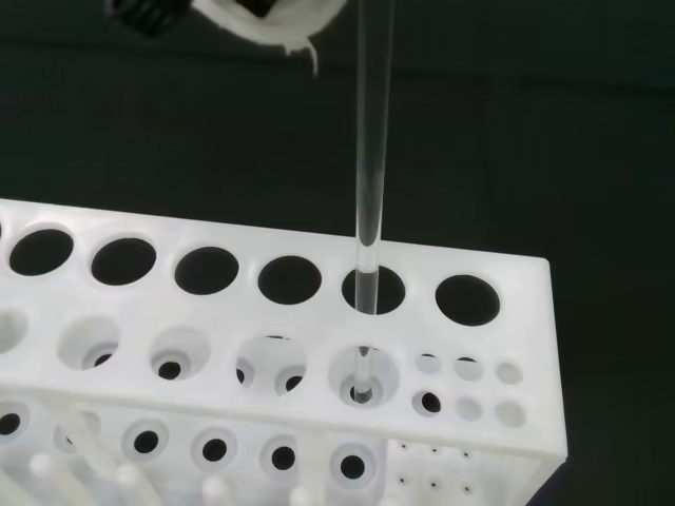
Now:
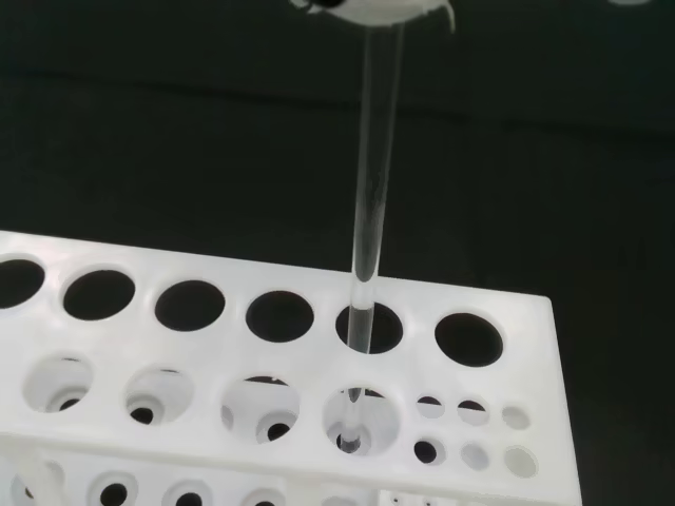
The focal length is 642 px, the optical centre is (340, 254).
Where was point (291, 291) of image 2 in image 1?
[300, 256]
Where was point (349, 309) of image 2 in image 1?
[355, 272]
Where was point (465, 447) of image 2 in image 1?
[459, 400]
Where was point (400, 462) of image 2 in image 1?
[398, 413]
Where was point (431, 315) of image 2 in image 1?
[433, 278]
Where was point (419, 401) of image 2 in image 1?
[419, 357]
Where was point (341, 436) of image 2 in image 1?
[354, 388]
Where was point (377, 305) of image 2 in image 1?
[381, 268]
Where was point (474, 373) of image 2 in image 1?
[470, 332]
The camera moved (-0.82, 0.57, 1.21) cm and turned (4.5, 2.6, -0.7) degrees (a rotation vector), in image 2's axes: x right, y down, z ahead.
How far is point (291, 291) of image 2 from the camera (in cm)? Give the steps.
Same point in image 1: (300, 256)
Lens distortion: small
Corrected for the turn = (300, 256) rotated by (-4.5, -2.6, 0.7) degrees = (270, 306)
Parallax in x = 270 - 291 = -21 px
Pixels from centre = 270 - 340 = -70 px
Depth = (focal length * move right - pixels from centre * move ahead) / parallax = (642 * (-0.82) - (-70) * 1.21) / (-21) = (-526.44 - (-84.7)) / (-21) = -441.74 / (-21) = 21.0 cm
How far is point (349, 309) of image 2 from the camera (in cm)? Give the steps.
Same point in image 1: (355, 272)
Lens distortion: small
Corrected for the turn = (355, 272) rotated by (-4.5, -2.6, 0.7) degrees = (325, 323)
Parallax in x = 325 - 349 = -24 px
Pixels from centre = 325 - 340 = -15 px
Depth = (focal length * move right - pixels from centre * move ahead) / parallax = (642 * (-0.82) - (-15) * 1.21) / (-24) = (-526.44 - (-18.15)) / (-24) = -508.29 / (-24) = 21.2 cm
